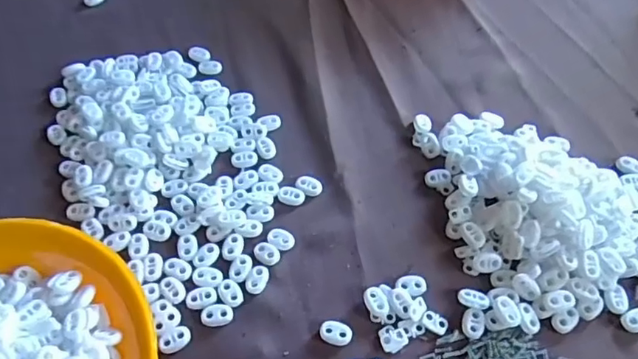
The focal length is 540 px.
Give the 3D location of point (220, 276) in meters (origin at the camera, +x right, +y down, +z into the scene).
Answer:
(-0.074, 0.074, 0.408)

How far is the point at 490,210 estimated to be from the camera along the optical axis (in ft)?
1.385

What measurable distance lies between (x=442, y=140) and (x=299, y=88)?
0.145 metres

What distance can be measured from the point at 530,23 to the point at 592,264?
0.299m

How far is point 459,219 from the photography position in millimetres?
426

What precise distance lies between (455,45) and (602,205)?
0.747ft

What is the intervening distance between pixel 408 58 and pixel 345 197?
18.5cm

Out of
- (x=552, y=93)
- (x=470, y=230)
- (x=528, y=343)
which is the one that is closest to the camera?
(x=528, y=343)

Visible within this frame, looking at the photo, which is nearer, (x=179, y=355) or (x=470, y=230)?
(x=179, y=355)

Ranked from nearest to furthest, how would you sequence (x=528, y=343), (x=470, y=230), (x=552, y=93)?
(x=528, y=343)
(x=470, y=230)
(x=552, y=93)

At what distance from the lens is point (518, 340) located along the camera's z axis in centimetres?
37.7

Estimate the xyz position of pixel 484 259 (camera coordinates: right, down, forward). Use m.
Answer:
(0.125, 0.060, 0.408)

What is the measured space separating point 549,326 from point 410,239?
0.385 feet

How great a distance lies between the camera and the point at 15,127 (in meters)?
0.494

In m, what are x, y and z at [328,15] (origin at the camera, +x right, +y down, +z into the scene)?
(0.010, -0.178, 0.584)

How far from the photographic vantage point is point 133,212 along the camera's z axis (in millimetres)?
438

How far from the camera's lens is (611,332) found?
15.26 inches

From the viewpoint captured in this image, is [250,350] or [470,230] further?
[470,230]

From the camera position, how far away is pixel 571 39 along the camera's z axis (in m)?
0.571

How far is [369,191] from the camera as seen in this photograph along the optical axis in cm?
45.3

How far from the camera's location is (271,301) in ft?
1.308

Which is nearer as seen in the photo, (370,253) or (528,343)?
(528,343)

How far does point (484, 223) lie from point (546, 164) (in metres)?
0.071
